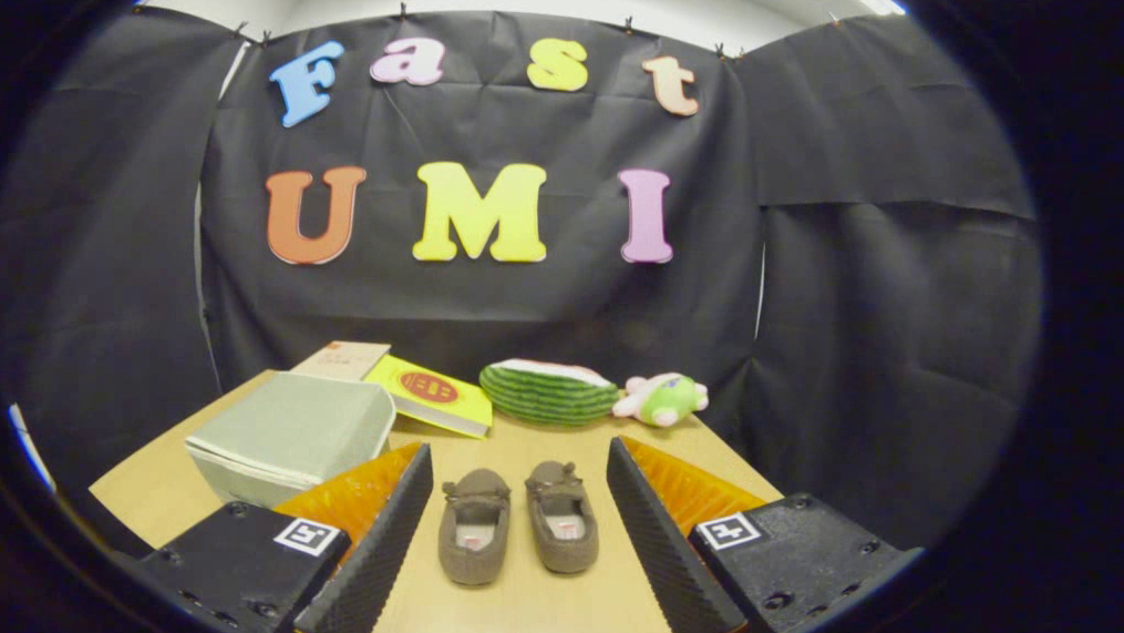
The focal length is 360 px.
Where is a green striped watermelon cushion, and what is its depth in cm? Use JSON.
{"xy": [546, 391], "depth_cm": 71.5}
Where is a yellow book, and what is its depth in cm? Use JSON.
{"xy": [432, 395], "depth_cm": 71.8}
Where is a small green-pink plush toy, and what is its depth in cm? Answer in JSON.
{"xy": [664, 398], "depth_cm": 68.0}
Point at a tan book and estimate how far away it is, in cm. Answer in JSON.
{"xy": [341, 358], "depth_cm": 77.0}
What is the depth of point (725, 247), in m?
0.977
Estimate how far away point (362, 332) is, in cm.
96.8
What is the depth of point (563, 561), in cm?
31.5
